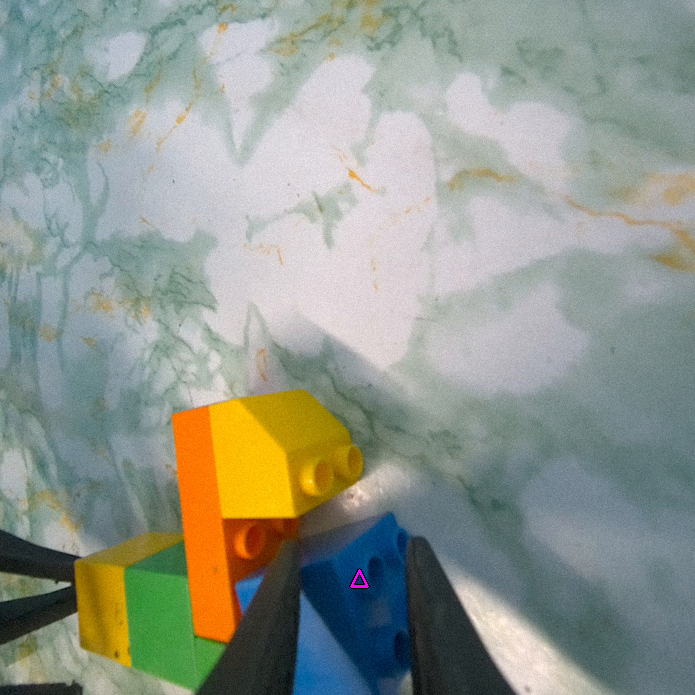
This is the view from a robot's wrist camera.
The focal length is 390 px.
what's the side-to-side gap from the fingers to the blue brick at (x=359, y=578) 4 millimeters right
